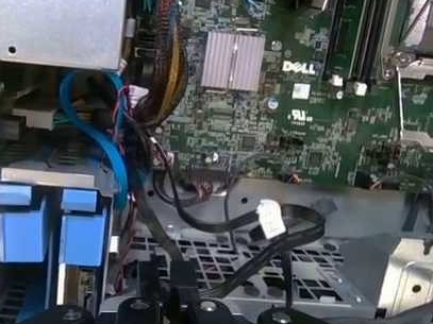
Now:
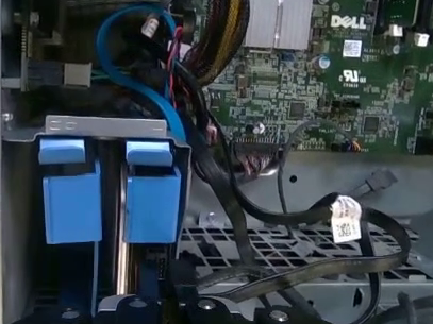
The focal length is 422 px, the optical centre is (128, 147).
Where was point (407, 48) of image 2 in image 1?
[351, 94]
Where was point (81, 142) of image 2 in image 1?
[29, 189]
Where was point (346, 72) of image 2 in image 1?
[294, 112]
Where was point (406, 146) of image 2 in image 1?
[347, 178]
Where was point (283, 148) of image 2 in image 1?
[233, 175]
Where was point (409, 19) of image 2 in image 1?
[346, 72]
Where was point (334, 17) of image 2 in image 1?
[286, 63]
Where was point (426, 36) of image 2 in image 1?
[364, 86]
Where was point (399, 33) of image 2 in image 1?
[339, 83]
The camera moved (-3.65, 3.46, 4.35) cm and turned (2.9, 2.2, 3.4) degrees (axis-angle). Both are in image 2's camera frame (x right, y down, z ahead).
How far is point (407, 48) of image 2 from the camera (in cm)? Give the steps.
Match in image 1: (351, 94)
Lens distortion: small
Without the rotation = (351, 94) rotated by (-2.9, -2.2, -3.4) degrees = (327, 104)
Shift in x = 327 − 407 = -80 px
Pixels from centre = 327 − 128 = 199 px
Depth = (focal length × move right − pixels from centre × move ahead) ÷ shift = (422 × (-3.65) − 199 × 4.35) ÷ (-80) = (-1540.3 − 865.65) ÷ (-80) = -2405.95 ÷ (-80) = 30.1 cm
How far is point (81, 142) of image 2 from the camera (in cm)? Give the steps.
Match in image 1: (29, 189)
Lens distortion: small
Without the rotation = (29, 189) rotated by (-2.9, -2.2, -3.4) degrees = (14, 218)
Shift in y = 218 − 142 = 76 px
Pixels from centre = 218 − 147 = 71 px
Depth = (focal length × move down − pixels from centre × move ahead) ÷ shift = (422 × 3.46 − 71 × 4.35) ÷ 76 = (1460.12 − 308.85) ÷ 76 = 1151.27 ÷ 76 = 15.1 cm
